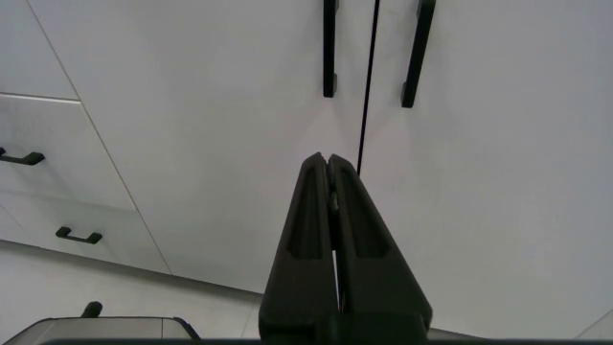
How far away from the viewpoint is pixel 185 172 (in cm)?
47.4

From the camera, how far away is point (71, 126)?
459 millimetres

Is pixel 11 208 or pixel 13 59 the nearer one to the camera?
pixel 13 59

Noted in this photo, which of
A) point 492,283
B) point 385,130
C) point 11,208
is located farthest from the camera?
point 11,208

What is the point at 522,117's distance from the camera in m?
0.314

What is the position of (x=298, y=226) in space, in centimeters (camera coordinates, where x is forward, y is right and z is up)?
(8.6, -0.3, -1.4)

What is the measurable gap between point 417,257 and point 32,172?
2.265 ft

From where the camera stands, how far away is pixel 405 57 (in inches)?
11.67

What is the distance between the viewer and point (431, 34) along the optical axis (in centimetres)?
28.0

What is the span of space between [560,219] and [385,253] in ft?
1.412

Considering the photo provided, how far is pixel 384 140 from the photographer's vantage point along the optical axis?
0.364m

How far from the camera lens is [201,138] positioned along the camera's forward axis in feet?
1.392

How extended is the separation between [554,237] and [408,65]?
31.2 centimetres

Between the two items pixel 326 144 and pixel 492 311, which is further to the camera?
pixel 492 311

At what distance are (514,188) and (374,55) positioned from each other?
234 millimetres

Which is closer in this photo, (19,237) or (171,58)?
(171,58)

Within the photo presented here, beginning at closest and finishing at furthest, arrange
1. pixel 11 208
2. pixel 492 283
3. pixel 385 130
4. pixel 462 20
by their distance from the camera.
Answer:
pixel 462 20
pixel 385 130
pixel 492 283
pixel 11 208

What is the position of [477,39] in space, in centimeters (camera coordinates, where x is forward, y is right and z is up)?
(27.6, 15.0, 12.1)

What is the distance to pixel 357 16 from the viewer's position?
11.49 inches

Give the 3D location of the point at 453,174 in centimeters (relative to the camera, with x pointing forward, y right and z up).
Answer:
(37.6, 17.5, 0.1)

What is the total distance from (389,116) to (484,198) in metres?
0.167

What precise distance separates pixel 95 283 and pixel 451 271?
83.4 cm

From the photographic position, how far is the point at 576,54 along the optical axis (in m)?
0.269
